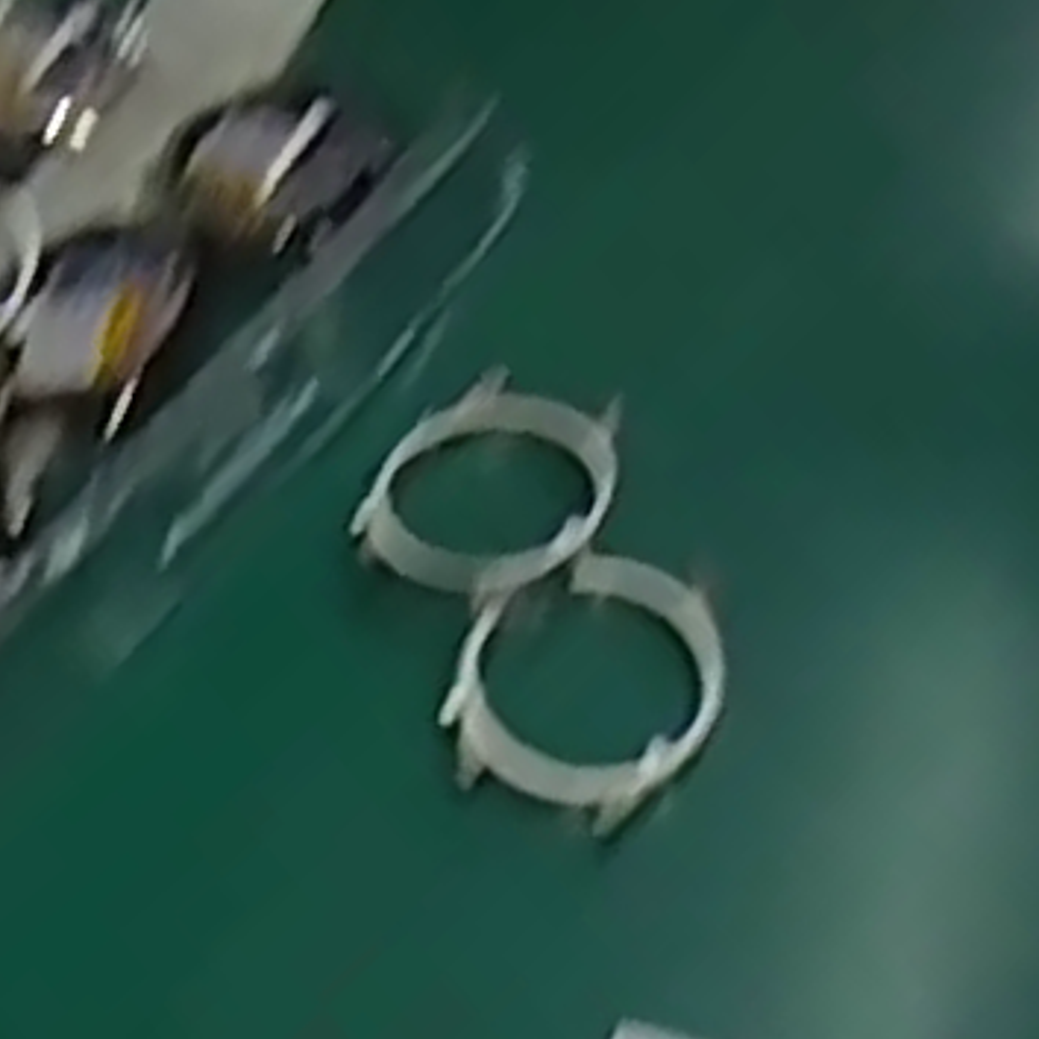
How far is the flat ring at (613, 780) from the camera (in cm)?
36.0
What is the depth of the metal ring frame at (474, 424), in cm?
38.4
